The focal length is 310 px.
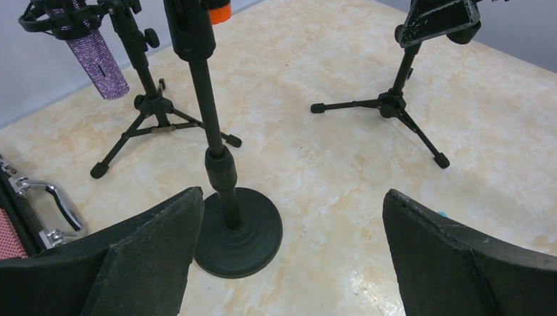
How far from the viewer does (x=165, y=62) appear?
1.882 ft

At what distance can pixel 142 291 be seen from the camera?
9.2 cm

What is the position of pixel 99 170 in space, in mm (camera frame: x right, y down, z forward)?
(-233, 16, 410)

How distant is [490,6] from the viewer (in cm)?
63.3

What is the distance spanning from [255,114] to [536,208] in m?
0.41

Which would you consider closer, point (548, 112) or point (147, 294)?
point (147, 294)

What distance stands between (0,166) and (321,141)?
0.41 metres

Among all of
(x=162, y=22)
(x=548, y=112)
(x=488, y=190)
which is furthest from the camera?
(x=162, y=22)

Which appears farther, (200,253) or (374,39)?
(374,39)

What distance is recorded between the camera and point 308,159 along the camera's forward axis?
43.7 centimetres

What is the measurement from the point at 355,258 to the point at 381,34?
1.599ft

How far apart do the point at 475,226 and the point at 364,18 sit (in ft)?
1.65

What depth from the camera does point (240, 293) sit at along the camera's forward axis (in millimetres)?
330

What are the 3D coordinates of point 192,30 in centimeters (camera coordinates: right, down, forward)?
(-4.5, -6.7, 16.4)

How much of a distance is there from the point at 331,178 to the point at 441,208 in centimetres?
14.5

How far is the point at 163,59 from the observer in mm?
580

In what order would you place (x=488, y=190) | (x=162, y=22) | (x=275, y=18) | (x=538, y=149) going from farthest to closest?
(x=275, y=18), (x=162, y=22), (x=538, y=149), (x=488, y=190)

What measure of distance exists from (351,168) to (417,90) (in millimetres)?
216

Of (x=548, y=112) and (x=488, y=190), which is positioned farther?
(x=548, y=112)

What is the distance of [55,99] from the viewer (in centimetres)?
53.2

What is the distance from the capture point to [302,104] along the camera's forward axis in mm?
505

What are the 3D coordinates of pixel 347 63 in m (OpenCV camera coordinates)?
(0.130, -0.177, 0.576)

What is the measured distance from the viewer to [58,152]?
0.44 m
